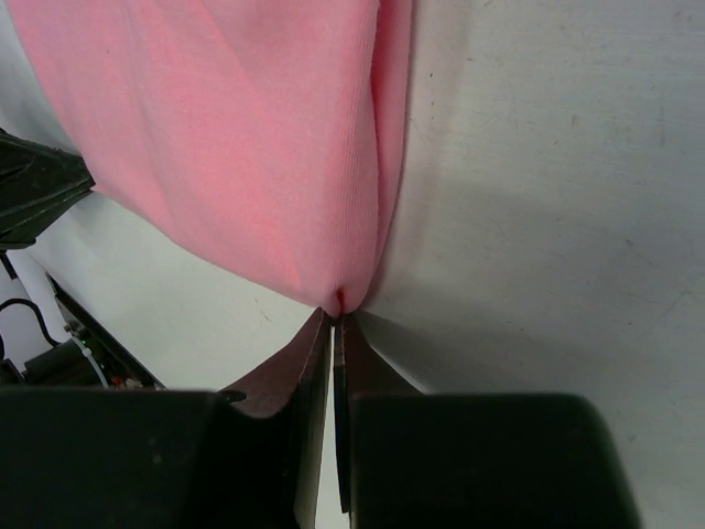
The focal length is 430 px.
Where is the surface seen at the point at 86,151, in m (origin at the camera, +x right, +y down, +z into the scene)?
(-0.132, -0.059, 0.212)

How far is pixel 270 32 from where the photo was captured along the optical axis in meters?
0.103

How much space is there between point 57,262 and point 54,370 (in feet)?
0.346

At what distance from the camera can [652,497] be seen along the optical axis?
10.0 centimetres

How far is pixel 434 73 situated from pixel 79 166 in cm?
22.2

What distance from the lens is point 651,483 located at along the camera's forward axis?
0.099 m

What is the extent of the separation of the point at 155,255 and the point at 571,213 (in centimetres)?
21.8

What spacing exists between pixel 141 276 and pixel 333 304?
0.188 metres

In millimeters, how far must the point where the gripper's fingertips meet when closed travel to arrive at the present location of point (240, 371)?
105

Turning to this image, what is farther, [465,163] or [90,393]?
[465,163]

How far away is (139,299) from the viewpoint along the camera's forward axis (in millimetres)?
295

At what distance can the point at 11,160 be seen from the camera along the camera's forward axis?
229mm

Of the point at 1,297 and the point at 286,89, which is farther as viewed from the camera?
the point at 1,297

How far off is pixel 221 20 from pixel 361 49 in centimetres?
4.6

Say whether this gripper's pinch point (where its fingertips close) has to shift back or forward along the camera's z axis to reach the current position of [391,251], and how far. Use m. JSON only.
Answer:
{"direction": "back", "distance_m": 0.028}

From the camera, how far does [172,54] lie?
0.434ft

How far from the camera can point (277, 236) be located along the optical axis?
136mm

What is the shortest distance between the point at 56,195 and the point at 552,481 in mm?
273

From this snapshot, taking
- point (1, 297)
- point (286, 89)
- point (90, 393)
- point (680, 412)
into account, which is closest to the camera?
point (90, 393)

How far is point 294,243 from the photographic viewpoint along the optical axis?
0.428 feet

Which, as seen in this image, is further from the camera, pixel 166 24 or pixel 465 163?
pixel 166 24

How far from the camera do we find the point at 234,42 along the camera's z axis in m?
0.113

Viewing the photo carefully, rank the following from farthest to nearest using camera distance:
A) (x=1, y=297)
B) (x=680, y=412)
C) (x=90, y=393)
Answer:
(x=1, y=297) > (x=680, y=412) > (x=90, y=393)

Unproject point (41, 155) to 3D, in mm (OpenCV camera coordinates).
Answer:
(-169, -63, 232)

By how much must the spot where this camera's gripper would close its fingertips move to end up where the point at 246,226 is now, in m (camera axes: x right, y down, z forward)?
(-0.029, -0.032, -0.005)

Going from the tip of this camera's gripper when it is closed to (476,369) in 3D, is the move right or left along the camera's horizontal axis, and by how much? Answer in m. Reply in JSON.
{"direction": "right", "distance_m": 0.041}

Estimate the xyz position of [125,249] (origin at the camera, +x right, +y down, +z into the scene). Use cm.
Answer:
(-14.4, -1.4, 27.1)
